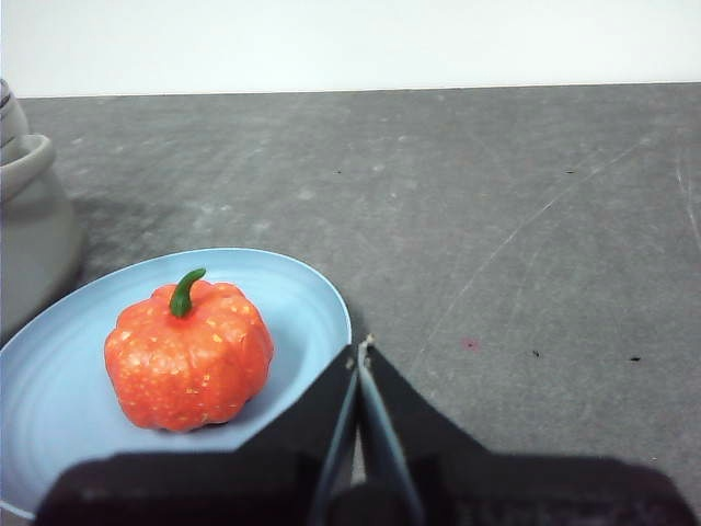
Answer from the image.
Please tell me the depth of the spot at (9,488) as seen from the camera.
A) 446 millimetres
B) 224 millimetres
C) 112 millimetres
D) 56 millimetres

B

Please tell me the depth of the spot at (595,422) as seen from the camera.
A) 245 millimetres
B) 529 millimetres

A

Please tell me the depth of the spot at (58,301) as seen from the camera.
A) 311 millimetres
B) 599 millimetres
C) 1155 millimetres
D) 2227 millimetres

A

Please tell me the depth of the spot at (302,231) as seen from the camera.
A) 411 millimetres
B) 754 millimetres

A

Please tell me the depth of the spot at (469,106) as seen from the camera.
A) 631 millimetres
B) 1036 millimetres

A

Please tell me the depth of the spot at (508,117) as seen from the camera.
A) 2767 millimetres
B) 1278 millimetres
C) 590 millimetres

C

